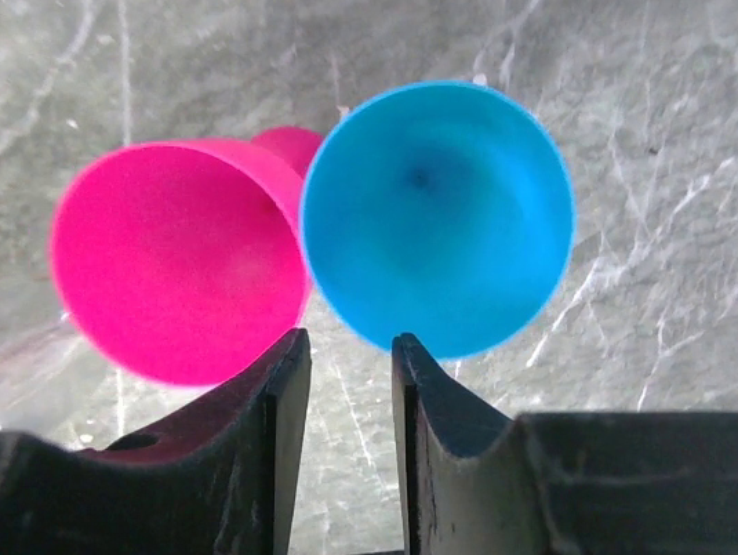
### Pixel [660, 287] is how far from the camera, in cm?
33.1

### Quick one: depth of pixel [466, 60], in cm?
29.8

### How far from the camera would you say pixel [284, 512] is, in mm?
108

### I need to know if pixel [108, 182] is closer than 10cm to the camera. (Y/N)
N

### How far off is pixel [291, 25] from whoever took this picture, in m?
0.299

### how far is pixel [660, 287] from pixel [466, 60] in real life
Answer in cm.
18.1

